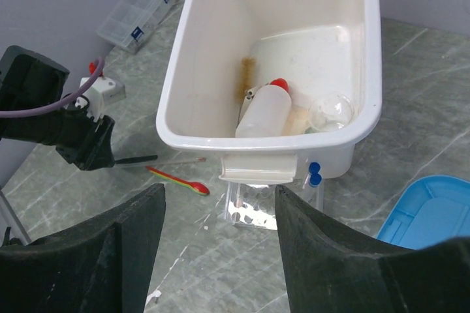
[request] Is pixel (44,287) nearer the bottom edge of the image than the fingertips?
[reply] yes
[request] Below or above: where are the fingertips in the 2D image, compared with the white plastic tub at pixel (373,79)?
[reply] below
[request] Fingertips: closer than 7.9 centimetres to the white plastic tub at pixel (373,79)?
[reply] no
